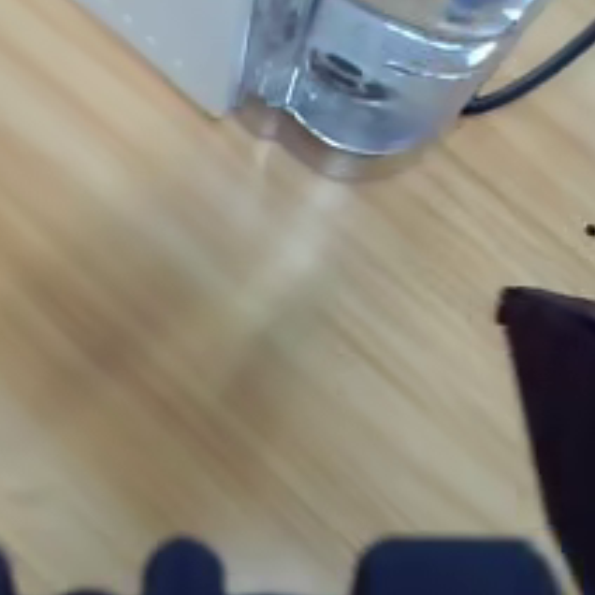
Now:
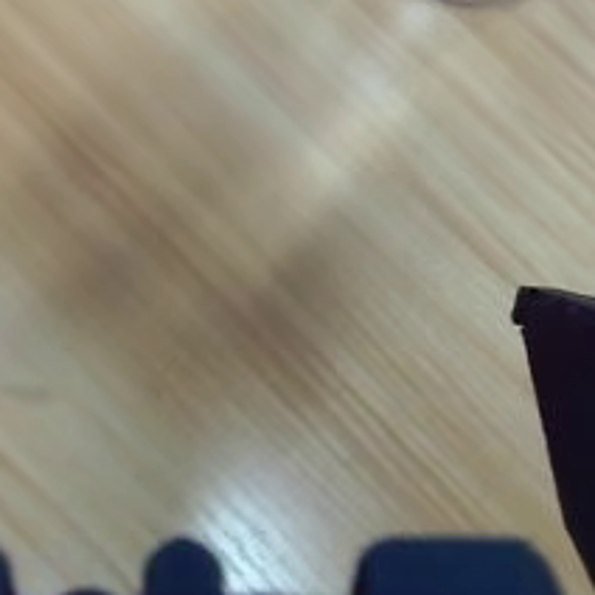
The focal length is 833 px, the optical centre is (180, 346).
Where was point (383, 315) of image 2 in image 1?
[303, 421]
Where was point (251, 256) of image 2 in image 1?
[195, 379]
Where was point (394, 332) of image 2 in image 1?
[312, 435]
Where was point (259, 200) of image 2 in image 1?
[200, 335]
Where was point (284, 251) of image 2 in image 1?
[222, 373]
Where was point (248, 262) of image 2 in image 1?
[193, 383]
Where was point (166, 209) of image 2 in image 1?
[127, 344]
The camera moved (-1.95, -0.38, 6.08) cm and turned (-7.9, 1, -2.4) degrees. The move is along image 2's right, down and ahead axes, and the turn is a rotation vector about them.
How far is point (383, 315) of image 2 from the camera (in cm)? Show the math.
In image 1: (303, 421)
Lens distortion: small
With the camera's turn undone = (303, 421) rotated by (7.9, -1, 2.4) degrees = (287, 311)
Disparity in x = 287 - 383 = -96 px
Pixels from centre = 287 - 180 = 107 px
Depth = (focal length × move right - pixels from centre × move ahead) / disparity = (833 × (-1.95) - 107 × 6.08) / (-96) = (-1624.35 - 650.56) / (-96) = -2274.91 / (-96) = 23.7 cm
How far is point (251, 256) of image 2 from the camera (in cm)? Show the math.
In image 1: (195, 379)
Lens distortion: small
With the camera's turn undone = (195, 379) rotated by (7.9, -1, 2.4) degrees = (181, 264)
Disparity in x = 181 - 251 = -70 px
Pixels from centre = 181 - 180 = 1 px
Depth = (focal length × move right - pixels from centre × move ahead) / disparity = (833 × (-1.95) - 1 × 6.08) / (-70) = (-1624.35 - 6.08) / (-70) = -1630.43 / (-70) = 23.3 cm
